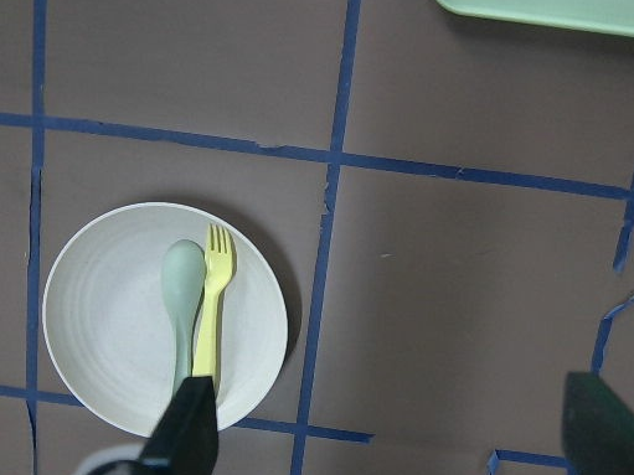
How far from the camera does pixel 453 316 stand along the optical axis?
1.558 ft

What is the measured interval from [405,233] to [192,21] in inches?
9.13

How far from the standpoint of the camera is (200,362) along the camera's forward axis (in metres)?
0.483

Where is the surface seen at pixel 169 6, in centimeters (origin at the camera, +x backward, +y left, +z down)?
(-45.1, 11.2, -17.6)

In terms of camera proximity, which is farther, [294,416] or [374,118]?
[294,416]

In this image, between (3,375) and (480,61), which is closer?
(480,61)

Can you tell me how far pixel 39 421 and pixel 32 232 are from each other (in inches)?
6.71

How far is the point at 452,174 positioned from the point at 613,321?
0.598ft

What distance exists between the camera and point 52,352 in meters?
0.484

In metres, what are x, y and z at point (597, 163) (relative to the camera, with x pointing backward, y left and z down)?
(-0.445, -0.219, -0.058)

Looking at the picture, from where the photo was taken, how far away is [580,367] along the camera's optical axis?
0.473 m

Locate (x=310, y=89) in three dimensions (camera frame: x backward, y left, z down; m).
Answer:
(-0.453, 0.005, -0.114)

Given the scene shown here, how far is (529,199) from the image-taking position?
454mm

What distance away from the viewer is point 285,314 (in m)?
0.469

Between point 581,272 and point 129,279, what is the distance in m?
0.371

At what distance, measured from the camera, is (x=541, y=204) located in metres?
0.453

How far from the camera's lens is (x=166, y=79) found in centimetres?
46.1

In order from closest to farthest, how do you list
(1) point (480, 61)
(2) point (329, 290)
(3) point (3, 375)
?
(1) point (480, 61), (2) point (329, 290), (3) point (3, 375)

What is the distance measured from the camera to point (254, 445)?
0.511m

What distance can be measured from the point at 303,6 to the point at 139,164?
0.587ft

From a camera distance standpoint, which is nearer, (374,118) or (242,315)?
(374,118)

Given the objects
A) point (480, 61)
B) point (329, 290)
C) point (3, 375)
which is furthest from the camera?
point (3, 375)

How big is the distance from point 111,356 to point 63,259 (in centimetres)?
9.5
